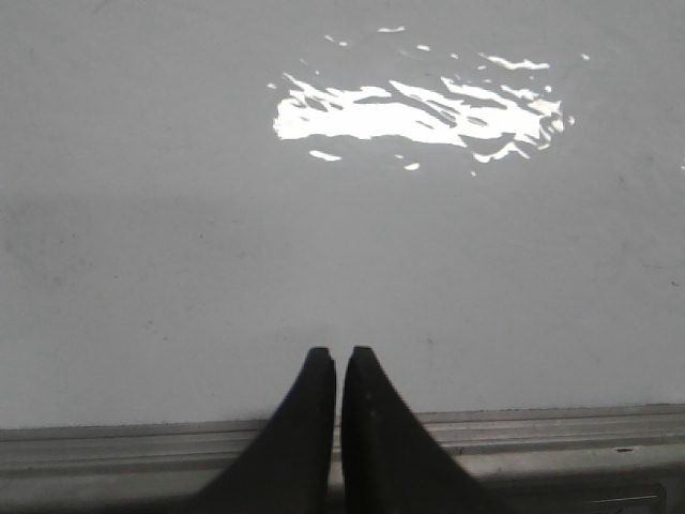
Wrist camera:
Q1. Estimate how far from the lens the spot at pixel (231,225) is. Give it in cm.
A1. I'd estimate 15.1 cm.

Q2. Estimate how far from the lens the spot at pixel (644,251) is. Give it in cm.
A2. I'd estimate 17.3 cm.

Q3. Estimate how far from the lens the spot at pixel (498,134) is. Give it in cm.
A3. I'd estimate 17.2 cm.

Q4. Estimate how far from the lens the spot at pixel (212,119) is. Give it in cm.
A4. I'd estimate 15.5 cm.

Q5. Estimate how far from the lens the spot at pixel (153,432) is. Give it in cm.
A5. I'd estimate 13.7 cm.

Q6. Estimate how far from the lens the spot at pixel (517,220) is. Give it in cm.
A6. I'd estimate 16.7 cm.

